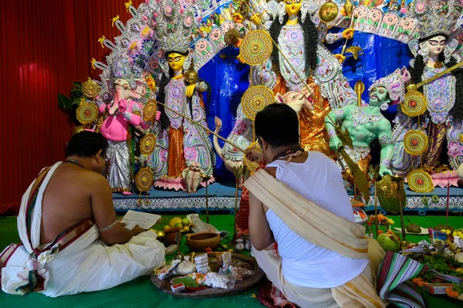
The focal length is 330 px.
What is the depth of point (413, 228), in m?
3.240
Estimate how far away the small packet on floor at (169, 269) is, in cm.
226.0
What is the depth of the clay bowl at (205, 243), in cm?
267.6
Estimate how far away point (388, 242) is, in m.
2.426
